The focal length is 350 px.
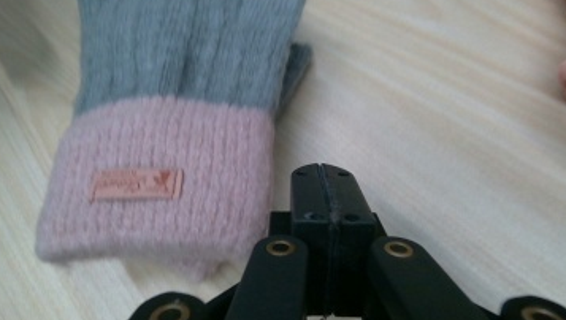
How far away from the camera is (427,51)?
0.17 m

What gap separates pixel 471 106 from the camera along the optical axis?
15.0cm

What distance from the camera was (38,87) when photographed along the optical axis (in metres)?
0.19

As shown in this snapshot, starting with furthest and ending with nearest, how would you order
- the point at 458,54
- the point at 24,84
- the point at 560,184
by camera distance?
1. the point at 24,84
2. the point at 458,54
3. the point at 560,184

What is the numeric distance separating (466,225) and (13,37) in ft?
0.88

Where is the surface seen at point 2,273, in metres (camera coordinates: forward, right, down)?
(0.147, -0.121, 0.049)

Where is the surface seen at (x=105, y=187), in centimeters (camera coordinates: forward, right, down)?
(12.0, -6.2, 1.0)

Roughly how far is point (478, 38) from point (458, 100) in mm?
38

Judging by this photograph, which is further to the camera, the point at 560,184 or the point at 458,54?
the point at 458,54

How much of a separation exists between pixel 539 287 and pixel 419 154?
0.06 m

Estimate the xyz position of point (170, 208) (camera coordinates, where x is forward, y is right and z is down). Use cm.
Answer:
(11.8, -3.9, 1.7)

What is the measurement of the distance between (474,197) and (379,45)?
85 millimetres

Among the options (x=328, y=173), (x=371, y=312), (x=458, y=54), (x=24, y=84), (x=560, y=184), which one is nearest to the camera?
(x=371, y=312)

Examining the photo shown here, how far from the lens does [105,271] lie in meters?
0.14

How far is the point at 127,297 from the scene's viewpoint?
136mm

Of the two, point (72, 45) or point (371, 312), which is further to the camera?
point (72, 45)

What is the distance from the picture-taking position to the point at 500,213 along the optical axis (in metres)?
0.13

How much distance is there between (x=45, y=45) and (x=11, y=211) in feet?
0.34

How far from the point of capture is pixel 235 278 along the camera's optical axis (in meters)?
0.12

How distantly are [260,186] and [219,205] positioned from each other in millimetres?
16

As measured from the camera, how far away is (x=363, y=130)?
0.500 ft

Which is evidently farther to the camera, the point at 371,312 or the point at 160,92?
the point at 160,92

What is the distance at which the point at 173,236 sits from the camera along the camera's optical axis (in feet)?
0.38
